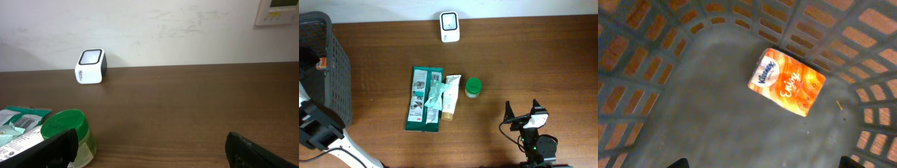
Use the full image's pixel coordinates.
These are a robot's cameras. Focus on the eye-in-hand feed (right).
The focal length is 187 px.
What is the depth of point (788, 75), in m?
0.257
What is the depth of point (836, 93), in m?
0.286
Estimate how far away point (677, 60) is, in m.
0.256
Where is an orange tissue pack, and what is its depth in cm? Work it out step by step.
Location: (786, 81)
Edge pixels: (756, 65), (816, 98)
Apparent size = √((816 - 756)² + (98 - 65)²) = 68 px
Actual size ≈ 9.4 cm
Distance from the camera = focal length · actual size / apparent size = 187 · 9.4 / 68 = 25.8 cm
